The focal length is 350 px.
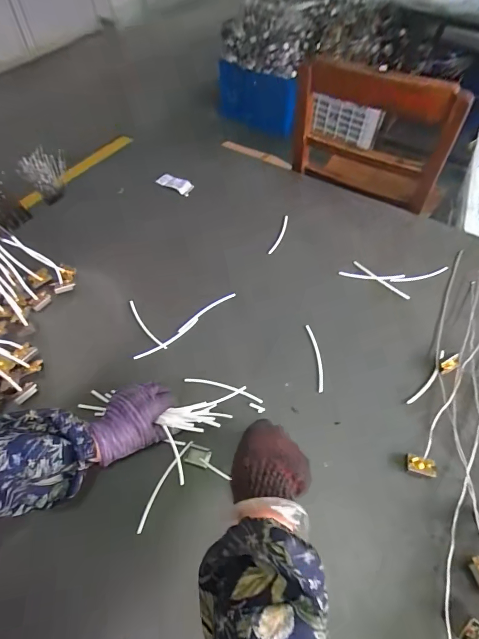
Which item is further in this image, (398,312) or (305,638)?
(398,312)

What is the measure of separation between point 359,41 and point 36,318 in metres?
2.27

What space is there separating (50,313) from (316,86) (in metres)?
0.71

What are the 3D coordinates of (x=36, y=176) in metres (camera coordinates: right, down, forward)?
(-0.514, -0.361, 0.917)

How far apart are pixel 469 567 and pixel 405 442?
15.7 cm

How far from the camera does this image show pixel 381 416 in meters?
0.54

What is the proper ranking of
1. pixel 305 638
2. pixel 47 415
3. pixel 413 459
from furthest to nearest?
pixel 413 459
pixel 47 415
pixel 305 638

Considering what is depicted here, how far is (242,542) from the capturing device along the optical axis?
12.18 inches

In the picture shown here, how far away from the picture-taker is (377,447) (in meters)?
0.51

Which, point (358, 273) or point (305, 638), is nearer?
point (305, 638)

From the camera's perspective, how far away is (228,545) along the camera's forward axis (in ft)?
1.03

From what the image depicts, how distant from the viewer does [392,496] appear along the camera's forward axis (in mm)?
470

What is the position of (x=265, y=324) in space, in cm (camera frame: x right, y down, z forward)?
(4.8, 1.0, 63.8)

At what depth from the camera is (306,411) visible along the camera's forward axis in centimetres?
54.1

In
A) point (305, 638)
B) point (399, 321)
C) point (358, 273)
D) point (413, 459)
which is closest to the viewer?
point (305, 638)

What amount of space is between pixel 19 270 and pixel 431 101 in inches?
32.56

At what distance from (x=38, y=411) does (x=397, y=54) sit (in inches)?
95.44

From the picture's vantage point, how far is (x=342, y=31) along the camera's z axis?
2107mm

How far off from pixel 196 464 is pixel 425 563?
313mm

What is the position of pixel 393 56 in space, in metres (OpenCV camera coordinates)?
(0.832, -1.415, 1.971)

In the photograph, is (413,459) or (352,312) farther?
(352,312)

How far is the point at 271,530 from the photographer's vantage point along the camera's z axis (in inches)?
12.19

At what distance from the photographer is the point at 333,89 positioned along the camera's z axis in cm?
77.5
